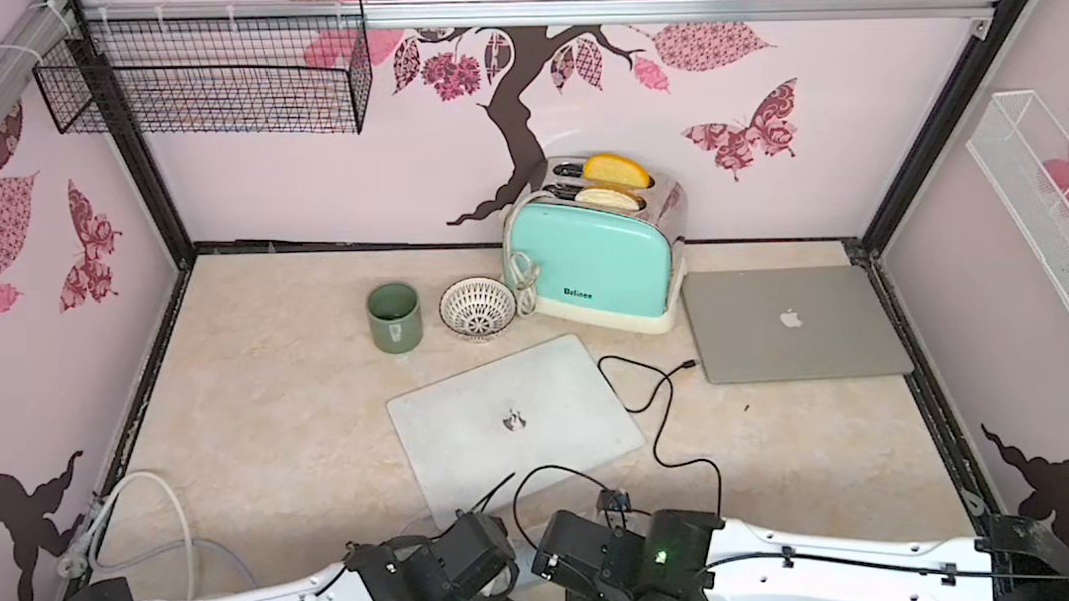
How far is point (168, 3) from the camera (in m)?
0.94
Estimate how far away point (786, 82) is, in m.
1.06
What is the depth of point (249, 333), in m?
1.13
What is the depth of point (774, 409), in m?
1.03
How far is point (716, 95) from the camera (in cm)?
106.4
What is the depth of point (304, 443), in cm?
100.7
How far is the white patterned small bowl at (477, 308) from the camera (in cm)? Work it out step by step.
Edges: (439, 308), (515, 308)
True size ≈ 11.6 cm
Apparent size = 515 - 439 = 76 px
Focal length ≈ 730 px
Depth = focal length × true size / apparent size = 730 × 11.6 / 76 = 111.4 cm
